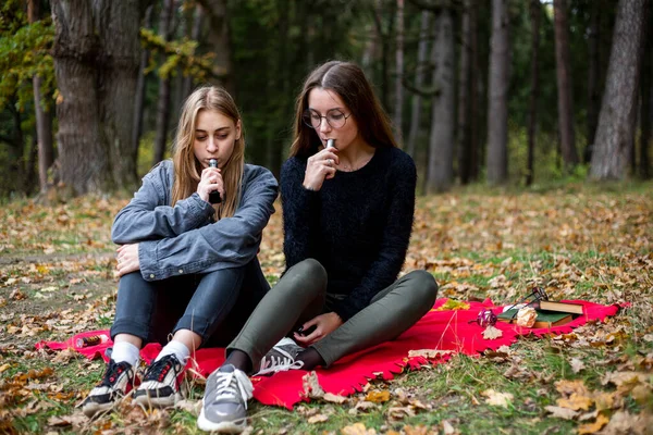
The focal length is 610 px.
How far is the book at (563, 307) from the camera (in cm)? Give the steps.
Edges: (538, 304), (583, 310)
True size ≈ 26.5 cm
Size in pixels = √((583 - 538)² + (310 - 304)²) = 45 px
Distance from the camera = focal length · true size / size in pixels = 610 · 26.5 / 45 = 359.2 cm
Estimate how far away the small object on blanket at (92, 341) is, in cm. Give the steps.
Edges: (75, 344), (109, 338)
True size ≈ 21.2 cm
Size in pixels = √((109 - 75)² + (344 - 338)²) = 35 px
Distance from the camera = focal length · true size / size in pixels = 610 · 21.2 / 35 = 369.5 cm
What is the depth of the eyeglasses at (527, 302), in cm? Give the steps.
Edges: (504, 309), (548, 299)
True size ≈ 28.2 cm
Size in pixels = √((548 - 504)² + (309 - 299)²) = 45 px
Distance from the camera = focal length · true size / size in pixels = 610 · 28.2 / 45 = 382.3 cm
